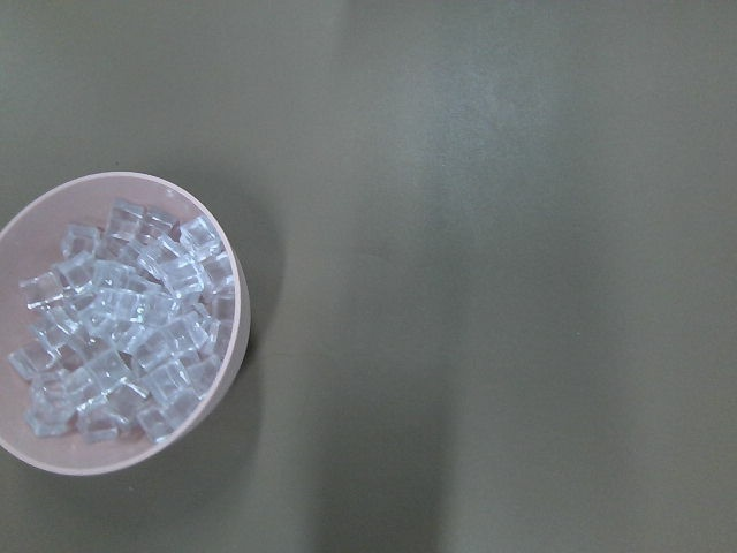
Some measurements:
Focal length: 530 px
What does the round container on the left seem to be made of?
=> It looks like it is made of smooth plastic.
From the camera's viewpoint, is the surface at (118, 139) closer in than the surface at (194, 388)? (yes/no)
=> No
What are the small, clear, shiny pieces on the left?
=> They look like transparent cubes, either ice or clear plastic made to resemble it.
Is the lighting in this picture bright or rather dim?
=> The lighting is rather dim, with soft shadows and a faint glow on the surface.
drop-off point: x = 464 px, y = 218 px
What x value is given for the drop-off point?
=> The x value given for the drop-off point is 464 px.
